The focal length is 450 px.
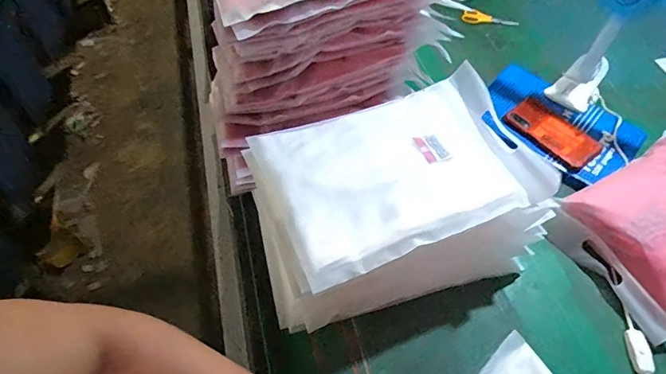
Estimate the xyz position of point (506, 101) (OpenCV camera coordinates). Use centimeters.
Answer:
(33.5, -16.5, 86.2)

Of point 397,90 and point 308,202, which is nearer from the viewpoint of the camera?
point 308,202

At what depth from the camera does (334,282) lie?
494mm

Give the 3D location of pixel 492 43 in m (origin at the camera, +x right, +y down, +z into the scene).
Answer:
(0.376, -0.339, 1.052)

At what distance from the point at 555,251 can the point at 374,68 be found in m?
0.395

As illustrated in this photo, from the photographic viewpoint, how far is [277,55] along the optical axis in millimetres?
630

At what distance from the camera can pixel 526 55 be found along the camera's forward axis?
1060 mm

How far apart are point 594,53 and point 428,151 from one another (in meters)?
0.493

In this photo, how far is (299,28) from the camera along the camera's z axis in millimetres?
598

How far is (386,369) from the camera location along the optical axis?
0.596 meters

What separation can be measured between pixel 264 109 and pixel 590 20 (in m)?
0.915

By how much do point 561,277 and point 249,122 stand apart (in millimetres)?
526

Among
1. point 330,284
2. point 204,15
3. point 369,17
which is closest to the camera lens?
point 330,284

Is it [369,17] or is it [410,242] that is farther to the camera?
[369,17]

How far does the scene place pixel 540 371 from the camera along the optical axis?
579 mm

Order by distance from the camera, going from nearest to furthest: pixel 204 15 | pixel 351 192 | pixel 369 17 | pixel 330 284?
pixel 330 284
pixel 351 192
pixel 369 17
pixel 204 15

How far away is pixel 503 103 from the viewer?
33.88 inches

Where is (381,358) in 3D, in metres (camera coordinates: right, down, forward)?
(0.066, 0.231, 0.601)

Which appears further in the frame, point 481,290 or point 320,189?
point 481,290

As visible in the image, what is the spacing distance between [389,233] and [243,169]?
287mm

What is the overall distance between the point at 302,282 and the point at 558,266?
416 millimetres

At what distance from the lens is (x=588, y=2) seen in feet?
3.913

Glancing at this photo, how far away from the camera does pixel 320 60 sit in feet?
2.163
